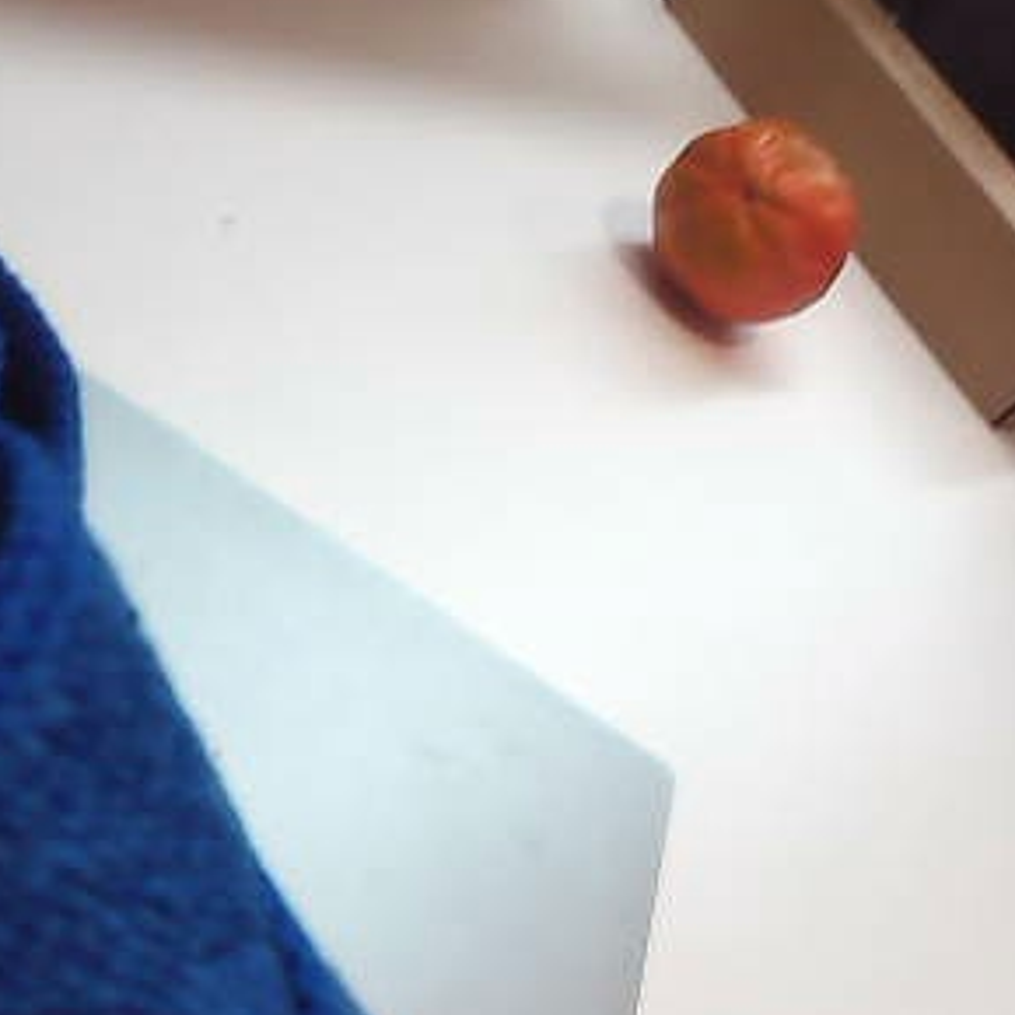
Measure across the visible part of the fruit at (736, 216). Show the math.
Actual size ≈ 7.8 cm
Opposite edges: (676, 156), (819, 300)
Size in the image = √((819 − 676)² + (300 − 156)²) = 203 px
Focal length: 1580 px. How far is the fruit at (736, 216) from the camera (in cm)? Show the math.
Distance from the camera = focal length × actual size / size in the image = 1580 × 7.8 / 203 = 60.7 cm
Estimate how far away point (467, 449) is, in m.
0.489
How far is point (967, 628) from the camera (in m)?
0.619
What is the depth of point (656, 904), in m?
0.412
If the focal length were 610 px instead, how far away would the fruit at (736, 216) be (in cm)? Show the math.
Distance from the camera = focal length × actual size / size in the image = 610 × 7.8 / 203 = 23.4 cm
